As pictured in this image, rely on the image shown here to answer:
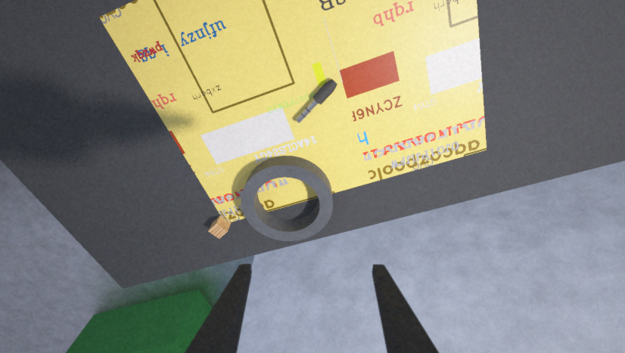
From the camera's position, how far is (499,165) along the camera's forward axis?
13.22 inches

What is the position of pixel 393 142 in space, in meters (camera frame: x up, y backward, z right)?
(0.037, -0.324, 0.090)

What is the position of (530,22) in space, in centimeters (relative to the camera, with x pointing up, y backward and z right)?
(13.9, -26.6, 19.7)

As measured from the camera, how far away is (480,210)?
79.1cm

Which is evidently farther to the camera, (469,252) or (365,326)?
(469,252)

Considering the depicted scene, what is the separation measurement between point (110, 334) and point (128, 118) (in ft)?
6.201

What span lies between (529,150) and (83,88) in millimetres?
480

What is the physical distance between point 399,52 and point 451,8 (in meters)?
0.054

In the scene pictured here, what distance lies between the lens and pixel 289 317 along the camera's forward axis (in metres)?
0.705

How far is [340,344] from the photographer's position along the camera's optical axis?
0.607 m

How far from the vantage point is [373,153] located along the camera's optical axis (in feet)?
1.086

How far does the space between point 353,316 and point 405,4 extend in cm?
60.6

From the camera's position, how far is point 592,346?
1.537 ft

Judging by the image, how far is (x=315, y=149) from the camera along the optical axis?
1.080 feet

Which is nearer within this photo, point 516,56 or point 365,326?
point 516,56

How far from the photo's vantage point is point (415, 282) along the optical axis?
0.672m

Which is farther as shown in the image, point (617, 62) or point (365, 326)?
point (365, 326)
